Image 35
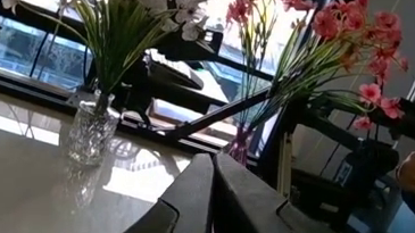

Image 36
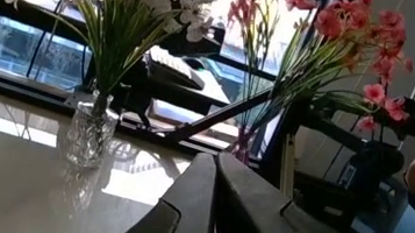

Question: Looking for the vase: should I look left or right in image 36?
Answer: Left

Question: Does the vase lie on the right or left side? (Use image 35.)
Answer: Left

